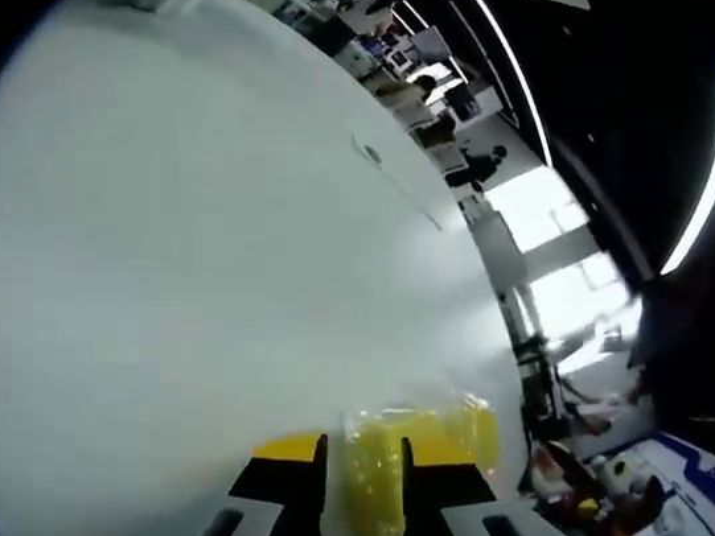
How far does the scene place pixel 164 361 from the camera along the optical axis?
9.4cm

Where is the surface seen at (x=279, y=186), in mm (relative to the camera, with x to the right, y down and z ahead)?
(-63, -67, 214)

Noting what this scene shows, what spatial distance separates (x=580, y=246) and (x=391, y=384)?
521.3 centimetres

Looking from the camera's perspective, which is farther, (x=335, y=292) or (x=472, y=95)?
(x=472, y=95)

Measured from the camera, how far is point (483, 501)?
5.1 centimetres

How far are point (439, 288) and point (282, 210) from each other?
28.2cm

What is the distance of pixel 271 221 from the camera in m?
0.189

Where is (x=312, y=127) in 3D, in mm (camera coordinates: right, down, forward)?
(-57, -180, 320)

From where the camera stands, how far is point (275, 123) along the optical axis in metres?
0.256

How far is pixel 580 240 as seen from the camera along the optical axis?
12.243 ft

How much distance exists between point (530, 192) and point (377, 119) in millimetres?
5246

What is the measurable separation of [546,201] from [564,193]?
44.9cm

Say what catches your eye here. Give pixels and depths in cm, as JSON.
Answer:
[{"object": "squarish block", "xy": [376, 469], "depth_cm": 11.3}]

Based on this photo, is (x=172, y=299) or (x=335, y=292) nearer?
(x=172, y=299)

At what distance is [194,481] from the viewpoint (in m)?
0.075

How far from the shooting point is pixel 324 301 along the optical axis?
19.5cm

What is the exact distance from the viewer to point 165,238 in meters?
0.120

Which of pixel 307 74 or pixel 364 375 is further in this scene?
pixel 307 74
